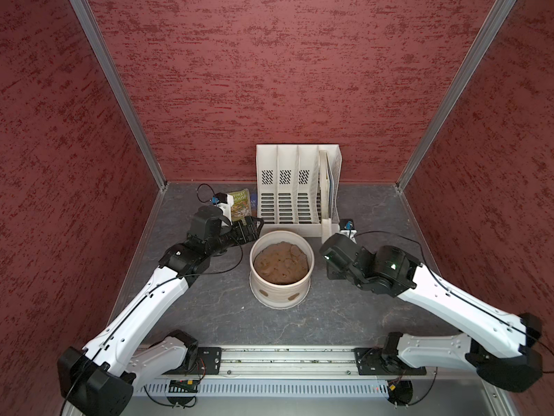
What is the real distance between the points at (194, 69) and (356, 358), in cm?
106.4
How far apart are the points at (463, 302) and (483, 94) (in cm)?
73.5
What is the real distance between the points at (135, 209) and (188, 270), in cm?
69.2
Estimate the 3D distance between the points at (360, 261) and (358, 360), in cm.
44.6
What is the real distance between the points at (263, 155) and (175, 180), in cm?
51.5
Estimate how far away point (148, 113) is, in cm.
99.0
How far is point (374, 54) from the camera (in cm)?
81.6
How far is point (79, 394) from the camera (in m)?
0.408
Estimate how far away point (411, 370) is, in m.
0.636
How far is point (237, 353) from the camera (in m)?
0.780
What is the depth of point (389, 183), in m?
1.263
